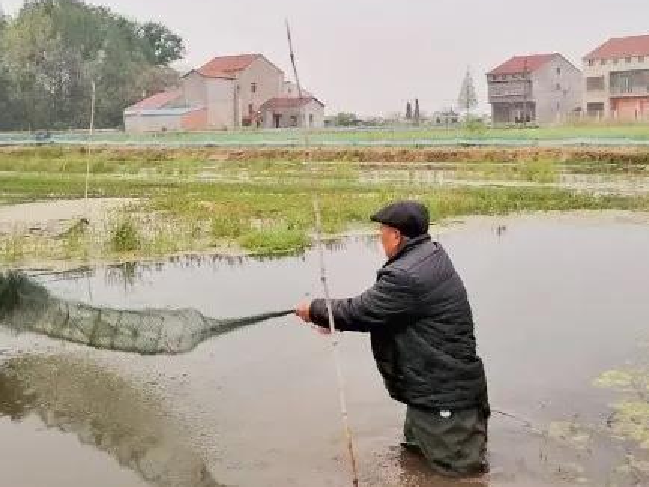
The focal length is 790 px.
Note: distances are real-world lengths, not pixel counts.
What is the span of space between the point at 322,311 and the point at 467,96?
7424 cm

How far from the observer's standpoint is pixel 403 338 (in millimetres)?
4034

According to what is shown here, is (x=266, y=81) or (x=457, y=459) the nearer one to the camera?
(x=457, y=459)

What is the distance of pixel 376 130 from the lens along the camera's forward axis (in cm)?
4440

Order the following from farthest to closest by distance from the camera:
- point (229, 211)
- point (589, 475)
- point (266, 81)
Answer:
point (266, 81) > point (229, 211) > point (589, 475)

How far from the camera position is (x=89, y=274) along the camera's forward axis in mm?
9915

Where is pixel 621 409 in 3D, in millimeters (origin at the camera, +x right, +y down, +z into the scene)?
(1896, 1061, 5008)

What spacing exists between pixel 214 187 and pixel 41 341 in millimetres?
14025

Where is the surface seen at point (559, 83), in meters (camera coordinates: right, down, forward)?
(17.11, -11.64, 56.89)

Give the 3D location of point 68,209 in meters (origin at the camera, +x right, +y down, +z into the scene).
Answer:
(-5.32, -0.71, 16.66)

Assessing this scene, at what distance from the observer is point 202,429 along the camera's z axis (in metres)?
5.13

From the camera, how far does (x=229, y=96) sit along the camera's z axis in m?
55.8

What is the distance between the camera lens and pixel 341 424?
509 centimetres

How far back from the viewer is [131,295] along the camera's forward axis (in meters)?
8.83

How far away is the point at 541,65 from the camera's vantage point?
55472 millimetres

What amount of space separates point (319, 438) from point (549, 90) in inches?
2182

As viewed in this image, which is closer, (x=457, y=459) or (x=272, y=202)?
(x=457, y=459)

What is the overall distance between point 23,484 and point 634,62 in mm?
53305

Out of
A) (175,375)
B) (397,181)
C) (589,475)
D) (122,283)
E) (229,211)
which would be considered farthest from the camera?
(397,181)

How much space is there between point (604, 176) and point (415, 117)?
38561mm

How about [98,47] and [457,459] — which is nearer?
[457,459]

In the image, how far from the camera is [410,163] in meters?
31.6

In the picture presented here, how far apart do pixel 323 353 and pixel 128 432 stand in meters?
2.01
